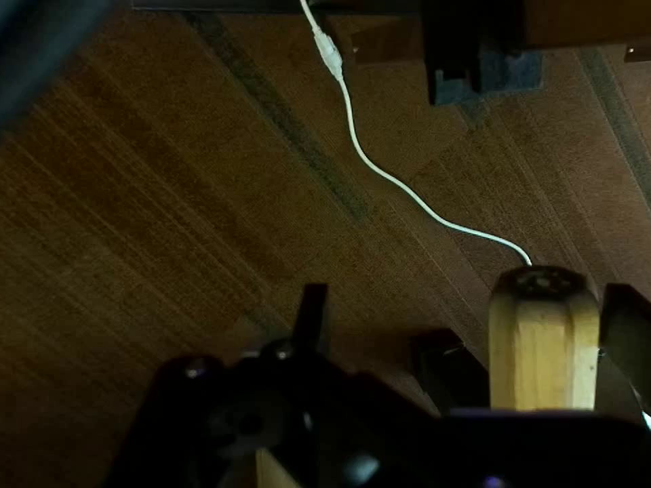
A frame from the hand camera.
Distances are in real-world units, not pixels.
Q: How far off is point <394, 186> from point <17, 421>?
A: about 867 millimetres
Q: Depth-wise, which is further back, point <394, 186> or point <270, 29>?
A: point <394, 186>
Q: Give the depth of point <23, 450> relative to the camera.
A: about 1032 millimetres
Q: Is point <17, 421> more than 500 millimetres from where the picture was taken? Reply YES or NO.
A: YES
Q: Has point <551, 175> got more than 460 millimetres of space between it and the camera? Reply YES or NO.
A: YES
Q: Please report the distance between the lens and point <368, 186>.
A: about 1019 millimetres
